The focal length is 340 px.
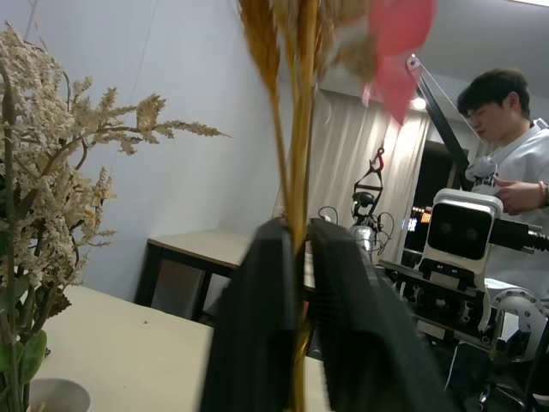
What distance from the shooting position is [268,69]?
0.11m

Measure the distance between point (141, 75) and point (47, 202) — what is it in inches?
39.71

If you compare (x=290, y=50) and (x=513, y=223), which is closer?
(x=290, y=50)

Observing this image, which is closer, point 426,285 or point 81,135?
point 81,135

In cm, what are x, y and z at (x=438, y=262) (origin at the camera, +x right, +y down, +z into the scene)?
(11.3, 3.7, 23.2)

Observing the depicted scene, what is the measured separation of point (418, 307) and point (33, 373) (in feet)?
0.79

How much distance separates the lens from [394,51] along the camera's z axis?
12.1 cm

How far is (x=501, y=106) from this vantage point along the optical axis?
3.565ft

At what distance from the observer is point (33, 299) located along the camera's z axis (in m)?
0.17

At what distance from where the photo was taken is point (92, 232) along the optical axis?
0.620 feet

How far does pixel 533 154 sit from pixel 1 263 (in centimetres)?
124.1

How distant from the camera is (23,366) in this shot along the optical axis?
18.0 centimetres

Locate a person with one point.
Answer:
(515, 146)

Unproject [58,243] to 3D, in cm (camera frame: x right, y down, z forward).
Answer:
(-10.8, 1.8, 16.7)

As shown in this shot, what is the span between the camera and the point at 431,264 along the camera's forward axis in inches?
9.15

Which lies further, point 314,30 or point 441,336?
point 441,336

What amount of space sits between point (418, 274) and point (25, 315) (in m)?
0.23

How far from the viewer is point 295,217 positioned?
8.8 cm
